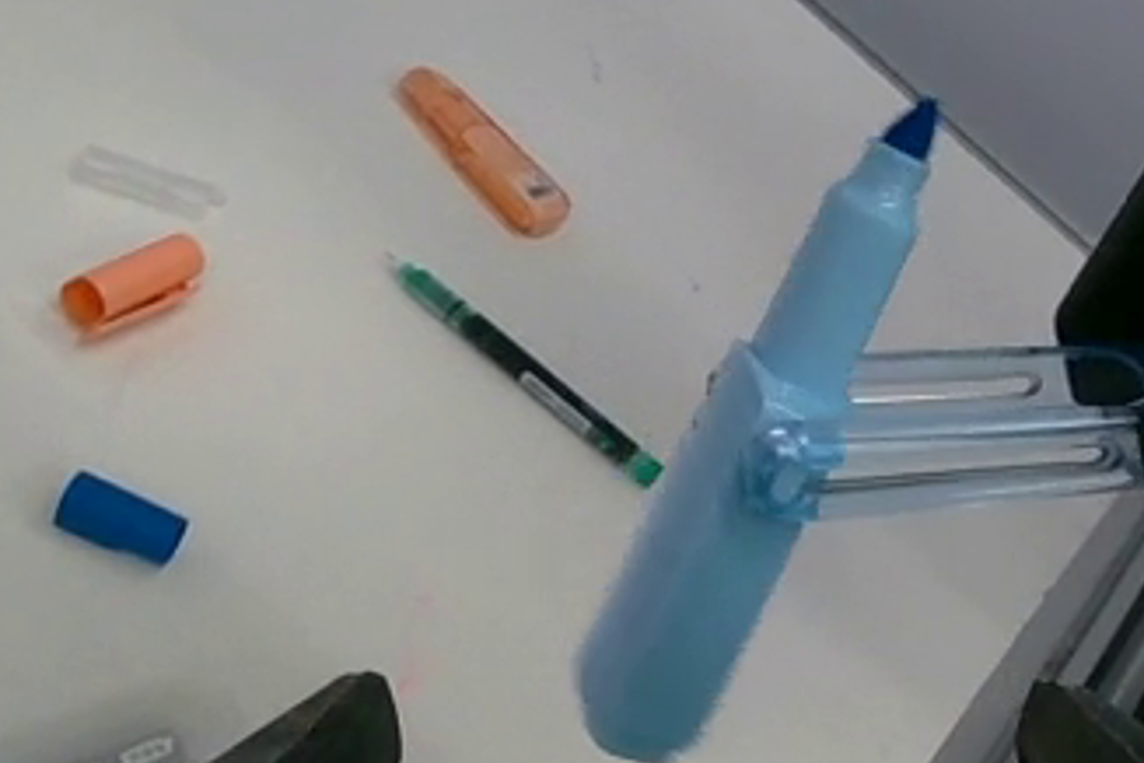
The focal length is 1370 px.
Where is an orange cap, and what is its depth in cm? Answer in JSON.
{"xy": [155, 274], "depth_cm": 40.8}
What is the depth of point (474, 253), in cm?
50.1
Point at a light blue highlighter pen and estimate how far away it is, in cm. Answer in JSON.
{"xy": [708, 561], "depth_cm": 14.3}
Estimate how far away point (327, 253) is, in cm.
46.6
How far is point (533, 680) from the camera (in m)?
0.41
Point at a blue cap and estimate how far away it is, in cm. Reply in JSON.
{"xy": [110, 516], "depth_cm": 36.5}
